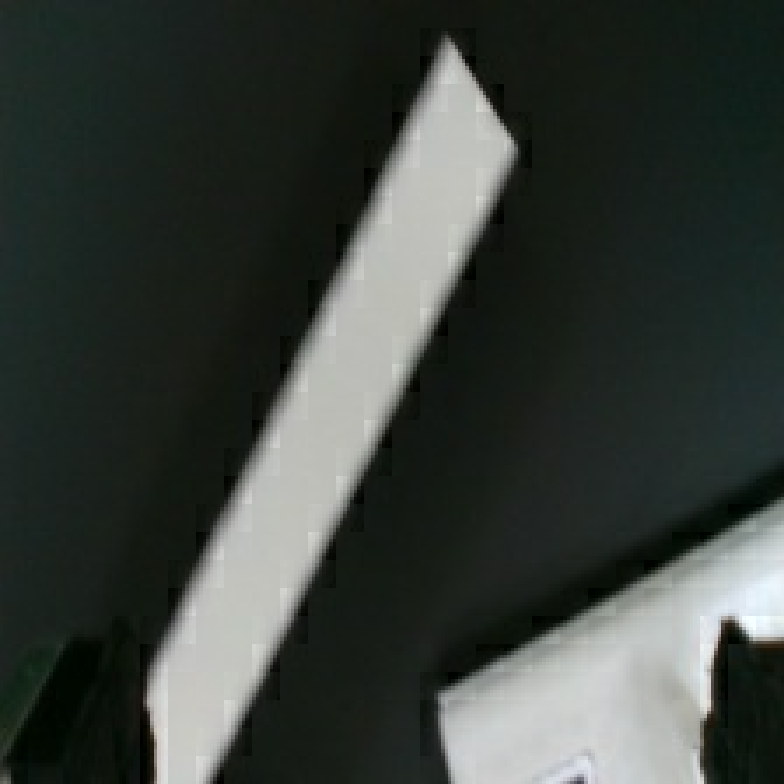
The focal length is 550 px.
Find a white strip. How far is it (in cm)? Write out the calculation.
Pixel: (208, 673)
Endpoints: (276, 399), (371, 443)
Size in pixels = sqrt((371 - 276)^2 + (443 - 399)^2) = 105 px
Real size: about 3.1 cm
Depth = focal length * real size / size in pixels = 550 * 3.1 / 105 = 16.2 cm
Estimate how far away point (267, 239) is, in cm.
17.4
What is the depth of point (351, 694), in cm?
17.5
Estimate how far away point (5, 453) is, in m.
0.182
